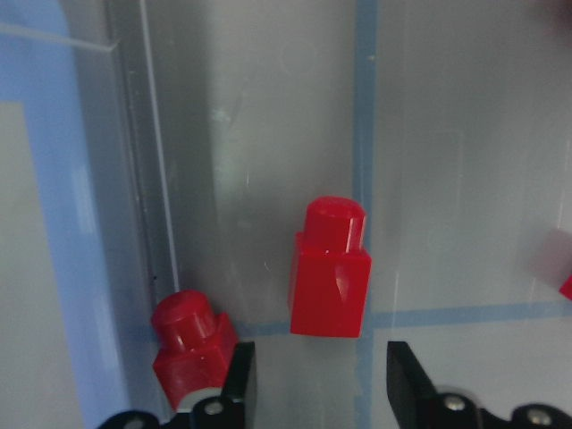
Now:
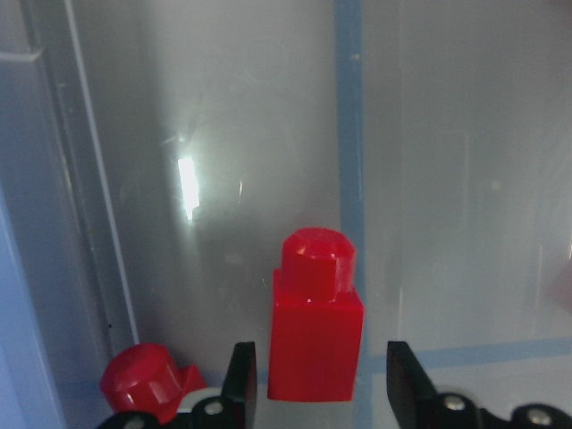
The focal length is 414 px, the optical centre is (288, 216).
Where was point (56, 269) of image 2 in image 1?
[120, 222]
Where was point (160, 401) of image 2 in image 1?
[203, 335]
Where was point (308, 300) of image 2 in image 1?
[326, 251]
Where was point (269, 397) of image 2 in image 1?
[291, 331]
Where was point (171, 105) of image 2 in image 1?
[219, 92]
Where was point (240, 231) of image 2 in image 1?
[270, 200]
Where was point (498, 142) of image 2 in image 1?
[485, 133]
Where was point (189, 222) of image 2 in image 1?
[229, 190]
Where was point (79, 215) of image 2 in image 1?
[137, 181]
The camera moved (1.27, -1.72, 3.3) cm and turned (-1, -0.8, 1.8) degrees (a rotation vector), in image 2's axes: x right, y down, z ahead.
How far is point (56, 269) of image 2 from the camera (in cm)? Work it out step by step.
Same point in image 1: (120, 222)
Lens distortion: small
Without the rotation = (120, 222) rotated by (1, 0.8, -1.8) degrees = (127, 220)
Disparity in x = 127 - 56 = 71 px
Pixels from centre = 127 - 288 = -161 px
Depth = (focal length * move right - pixels from centre * move ahead) / disparity = (414 * 1.27 - (-161) * 3.3) / 71 = (525.78 - (-531.3)) / 71 = 1057.08 / 71 = 14.9 cm
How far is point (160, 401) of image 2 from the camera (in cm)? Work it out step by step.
Same point in image 1: (203, 335)
Lens distortion: small
Without the rotation = (203, 335) rotated by (1, 0.8, -1.8) degrees = (213, 329)
Disparity in y = 329 - 401 = -72 px
Pixels from centre = 329 - 216 = 113 px
Depth = (focal length * move down - pixels from centre * move ahead) / disparity = (414 * (-1.72) - 113 * 3.3) / (-72) = (-712.08 - 372.9) / (-72) = -1084.98 / (-72) = 15.1 cm
